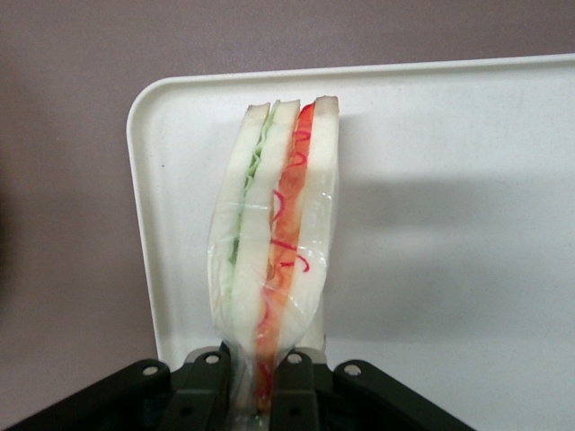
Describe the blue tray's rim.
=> The tray is white, not blue, and has a raised rim with a rounded corner.
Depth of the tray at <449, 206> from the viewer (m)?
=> 0.214 metres
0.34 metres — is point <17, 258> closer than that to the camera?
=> Yes
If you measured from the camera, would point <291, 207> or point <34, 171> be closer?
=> Point <291, 207>
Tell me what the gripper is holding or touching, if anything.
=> The gripper is holding a sandwich in clear wrapping.
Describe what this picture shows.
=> A black gripper is at a sandwich in clear wrapping, above a white tray on a brownish-grey surface.
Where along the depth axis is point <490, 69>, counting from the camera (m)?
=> 0.193 metres
